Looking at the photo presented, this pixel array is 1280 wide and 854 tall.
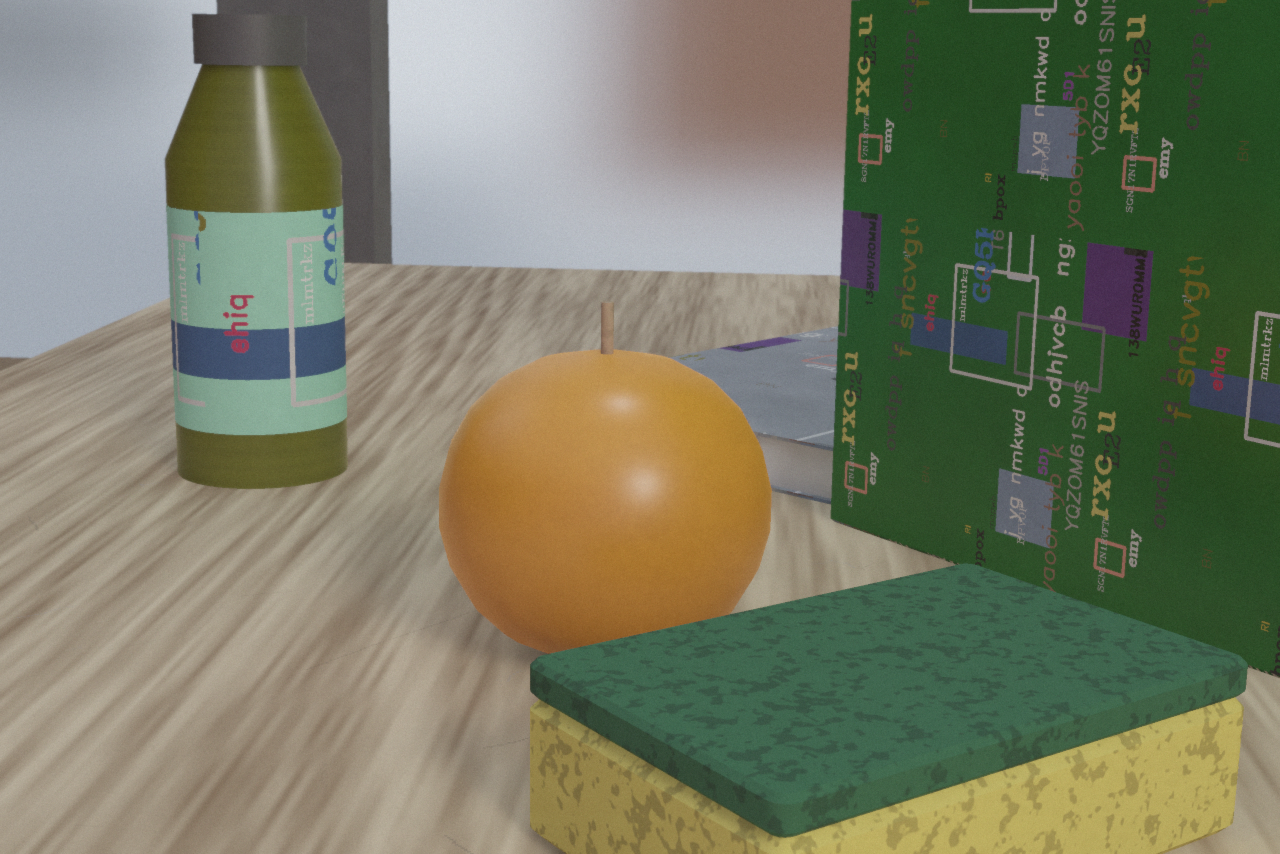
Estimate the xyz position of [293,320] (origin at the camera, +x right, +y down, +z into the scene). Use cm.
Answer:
(-9.3, -2.8, 47.2)

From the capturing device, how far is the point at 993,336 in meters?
0.400

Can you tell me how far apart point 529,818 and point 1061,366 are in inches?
6.64

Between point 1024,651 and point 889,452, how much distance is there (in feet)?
0.530

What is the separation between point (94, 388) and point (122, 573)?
221mm

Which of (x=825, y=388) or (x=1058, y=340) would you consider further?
(x=825, y=388)

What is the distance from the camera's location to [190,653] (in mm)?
352

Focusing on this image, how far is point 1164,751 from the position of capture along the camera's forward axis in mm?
264

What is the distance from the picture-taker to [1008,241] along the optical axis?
393 mm

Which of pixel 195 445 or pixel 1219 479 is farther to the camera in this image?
pixel 195 445

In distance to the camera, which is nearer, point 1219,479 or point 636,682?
point 636,682

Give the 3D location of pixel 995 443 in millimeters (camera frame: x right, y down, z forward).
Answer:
(81, 4, 404)

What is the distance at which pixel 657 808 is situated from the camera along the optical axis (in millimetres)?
243

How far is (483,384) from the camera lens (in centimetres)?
62.5

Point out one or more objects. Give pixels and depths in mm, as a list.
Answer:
- bottle (256, 264): 466 mm

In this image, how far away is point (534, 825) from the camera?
272 mm

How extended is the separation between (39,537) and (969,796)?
270mm

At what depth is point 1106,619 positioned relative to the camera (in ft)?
0.953
